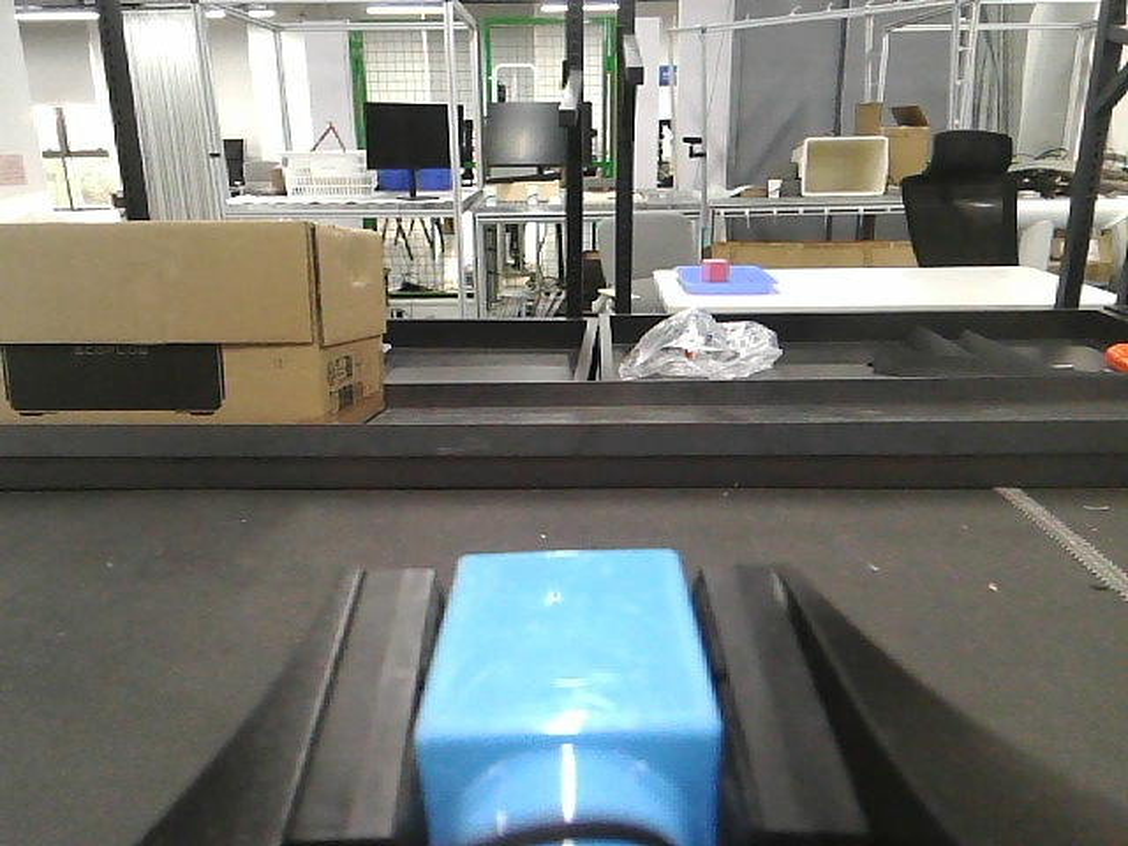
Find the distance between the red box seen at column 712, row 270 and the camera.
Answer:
about 222.2 centimeters
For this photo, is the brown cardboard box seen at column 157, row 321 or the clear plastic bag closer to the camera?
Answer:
the brown cardboard box
